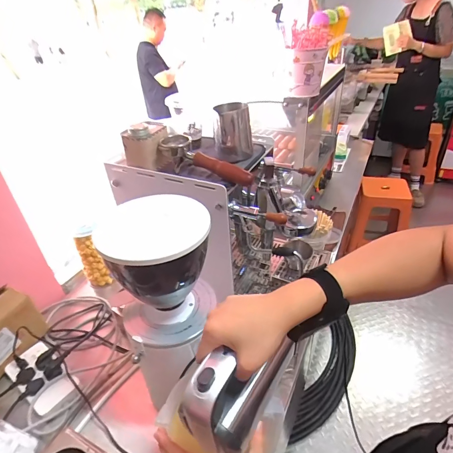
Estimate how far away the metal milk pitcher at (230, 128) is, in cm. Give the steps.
Opposite edges: (228, 102), (235, 162)
Physical size ≈ 13.4 cm
Size in the image = √((235 − 228)² + (162 − 102)²) = 60 px
Focal length ≈ 320 px
Distance = focal length × physical size / size in the image = 320 × 13.4 / 60 = 71.5 cm
